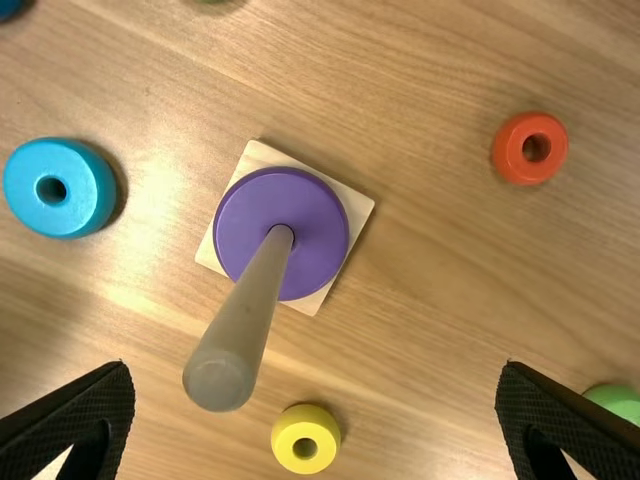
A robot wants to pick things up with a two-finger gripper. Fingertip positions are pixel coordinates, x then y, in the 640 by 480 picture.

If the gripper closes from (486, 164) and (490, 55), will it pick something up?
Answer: No

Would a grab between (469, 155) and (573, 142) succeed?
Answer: Yes

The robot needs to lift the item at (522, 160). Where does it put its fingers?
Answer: [[518, 200], [525, 95]]

